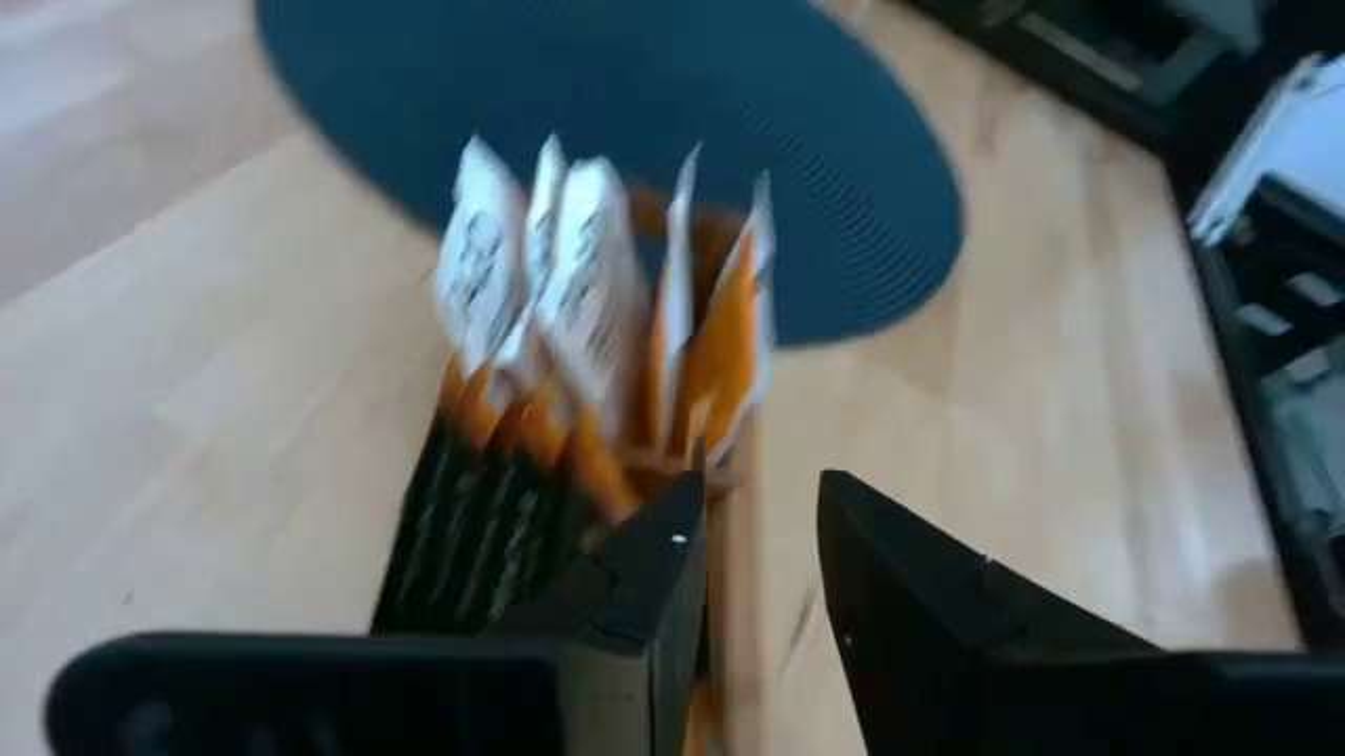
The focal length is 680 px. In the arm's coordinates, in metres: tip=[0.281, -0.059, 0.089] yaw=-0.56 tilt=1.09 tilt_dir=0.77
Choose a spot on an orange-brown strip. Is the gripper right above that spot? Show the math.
Orange-brown strip: at (721, 362)
Going straight down, the gripper lands at: (565, 672)
Gap right in the picture ~ 0.010 m
Gap up in the picture ~ 0.051 m
Picture right, in the arm's axes = (cos(yaw), sin(yaw)) = (cos(-0.56), sin(-0.56)) = (0.847, -0.531)
Picture up, in the arm's axes = (-sin(yaw), cos(yaw)) = (0.531, 0.847)
Move = gap right * picture right + gap up * picture up = 0.010 * (0.847, -0.531) + 0.051 * (0.531, 0.847) = (0.036, 0.038) m
Target = tip + move = (0.281, -0.059) + (0.036, 0.038) = (0.317, -0.021) m
Distance to move = sqrt(0.036**2 + 0.038**2) = 0.052 m
Lined up (within 0.02 m)? 0.052 >= 0.02, so no
